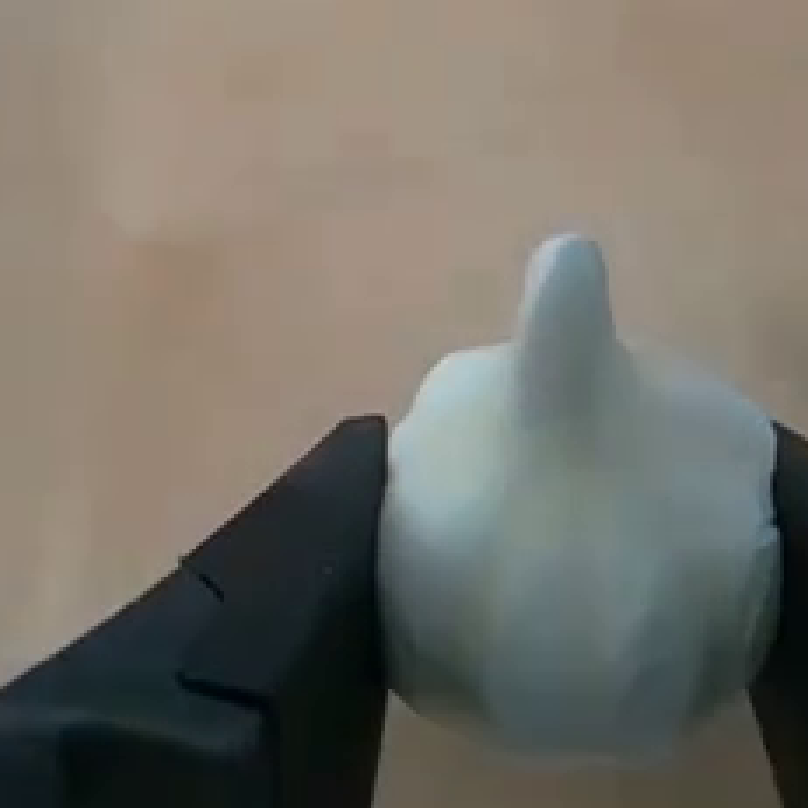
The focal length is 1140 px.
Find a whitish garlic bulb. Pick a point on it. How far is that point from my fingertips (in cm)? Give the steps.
Where the fingertips would meet: pixel (561, 494), depth ≈ 11.0 cm
Whitish garlic bulb: pixel (578, 519), depth ≈ 8.3 cm
Ahead = object depth - fingertip depth = 8.3 - 11.0 = -2.7 cm
Right of the fingertips ≈ -0.1 cm
Down from the fingertips ≈ -0.3 cm
Straight-line distance = √(ahead² + right² + down²) = √((-2.7)² + (-0.1)² + (-0.3)²) = 2.7 cm
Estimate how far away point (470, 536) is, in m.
0.083
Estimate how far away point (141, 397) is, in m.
0.117
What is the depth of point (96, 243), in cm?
12.3
